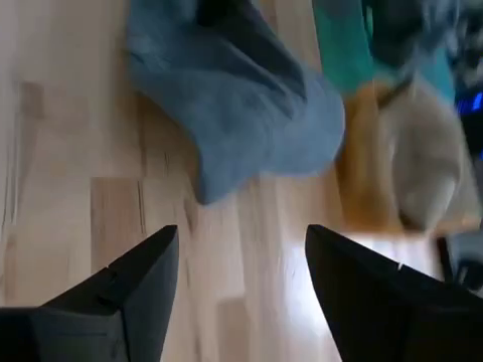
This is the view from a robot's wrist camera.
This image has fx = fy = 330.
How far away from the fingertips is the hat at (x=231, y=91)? 6.0 inches
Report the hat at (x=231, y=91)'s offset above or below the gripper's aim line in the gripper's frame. up: 1.3 inches
